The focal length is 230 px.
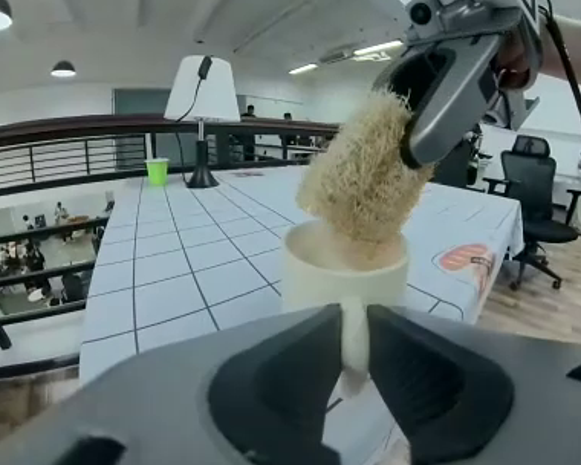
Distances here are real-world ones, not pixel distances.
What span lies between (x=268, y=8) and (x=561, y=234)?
4962 mm

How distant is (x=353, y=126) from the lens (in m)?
0.107

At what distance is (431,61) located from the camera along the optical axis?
125mm

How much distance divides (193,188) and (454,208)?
2.353 feet

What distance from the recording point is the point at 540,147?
3.646 ft

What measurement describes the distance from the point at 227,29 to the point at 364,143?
5511 millimetres

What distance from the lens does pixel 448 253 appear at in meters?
0.296

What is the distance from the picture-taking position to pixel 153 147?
14.750 ft

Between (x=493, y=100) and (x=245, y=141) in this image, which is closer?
(x=493, y=100)

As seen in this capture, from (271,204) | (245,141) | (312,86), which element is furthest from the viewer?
(312,86)

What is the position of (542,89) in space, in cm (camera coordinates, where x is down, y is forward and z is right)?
(-228.9, 189.1, 405.6)

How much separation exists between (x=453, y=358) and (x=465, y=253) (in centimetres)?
32.9

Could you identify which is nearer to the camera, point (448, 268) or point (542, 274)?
point (448, 268)

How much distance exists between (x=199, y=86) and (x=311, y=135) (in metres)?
0.887

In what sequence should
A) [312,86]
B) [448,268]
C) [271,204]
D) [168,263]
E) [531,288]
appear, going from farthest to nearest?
[312,86] → [531,288] → [271,204] → [168,263] → [448,268]

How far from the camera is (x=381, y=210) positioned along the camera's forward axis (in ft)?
0.391

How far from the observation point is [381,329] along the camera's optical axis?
0.303 ft

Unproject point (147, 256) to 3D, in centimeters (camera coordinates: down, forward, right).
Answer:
(3.6, 31.2, -19.5)

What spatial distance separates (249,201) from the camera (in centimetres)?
55.9

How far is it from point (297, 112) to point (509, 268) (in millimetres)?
5648

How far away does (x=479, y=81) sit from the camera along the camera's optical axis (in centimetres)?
8.6

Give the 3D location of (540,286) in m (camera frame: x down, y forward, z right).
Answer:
(0.508, 1.094, 1.784)

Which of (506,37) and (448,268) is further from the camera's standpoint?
(448,268)
